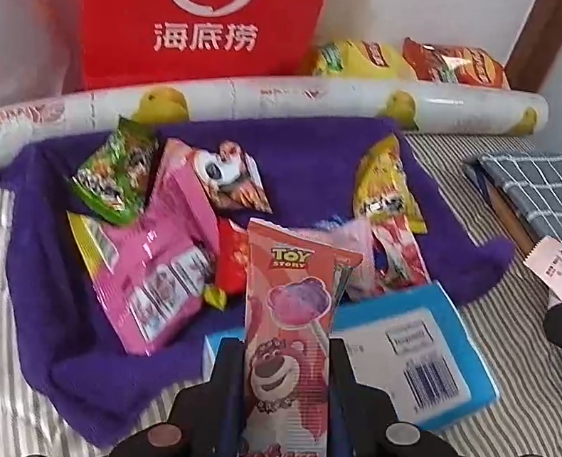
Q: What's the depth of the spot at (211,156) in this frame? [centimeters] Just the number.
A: 30.4
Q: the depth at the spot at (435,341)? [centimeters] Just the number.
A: 23.8
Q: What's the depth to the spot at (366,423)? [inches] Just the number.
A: 3.1
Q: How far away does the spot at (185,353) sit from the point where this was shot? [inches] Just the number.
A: 9.1
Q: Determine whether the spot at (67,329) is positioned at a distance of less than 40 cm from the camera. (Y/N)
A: Y
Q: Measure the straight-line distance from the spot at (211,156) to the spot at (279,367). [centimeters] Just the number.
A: 22.3
